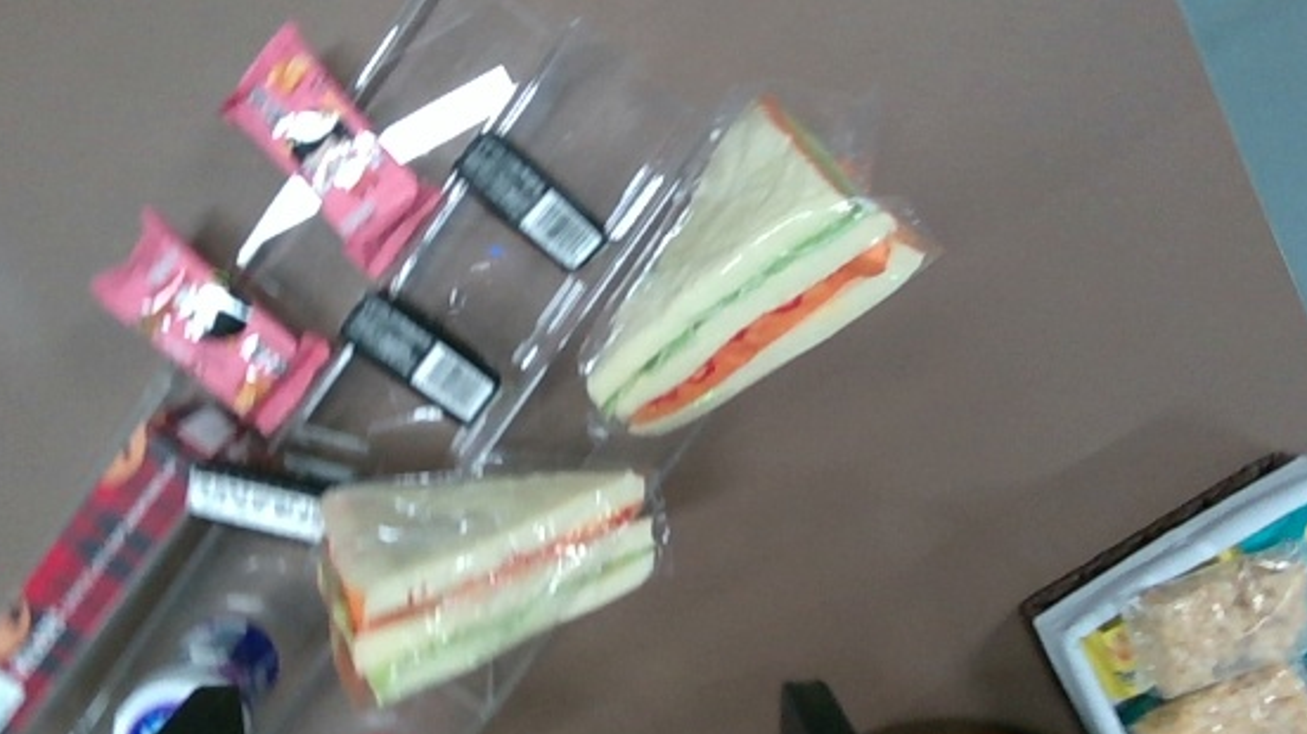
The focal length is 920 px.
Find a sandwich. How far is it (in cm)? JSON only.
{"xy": [782, 256], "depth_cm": 31.8}
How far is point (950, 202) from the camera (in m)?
0.559
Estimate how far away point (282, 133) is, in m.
0.466
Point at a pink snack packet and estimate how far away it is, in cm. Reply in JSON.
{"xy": [297, 114], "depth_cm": 46.5}
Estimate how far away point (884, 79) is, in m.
0.547
